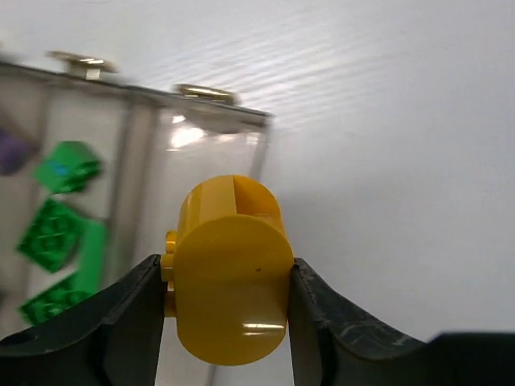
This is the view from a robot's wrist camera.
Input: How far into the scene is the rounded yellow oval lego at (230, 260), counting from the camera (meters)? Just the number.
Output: 0.131
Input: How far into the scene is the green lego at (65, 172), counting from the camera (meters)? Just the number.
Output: 0.260
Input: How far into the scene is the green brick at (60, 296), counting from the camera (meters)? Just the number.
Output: 0.292
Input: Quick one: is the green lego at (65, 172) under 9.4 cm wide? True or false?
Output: true
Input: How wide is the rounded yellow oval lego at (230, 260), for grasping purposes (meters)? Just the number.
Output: 0.040
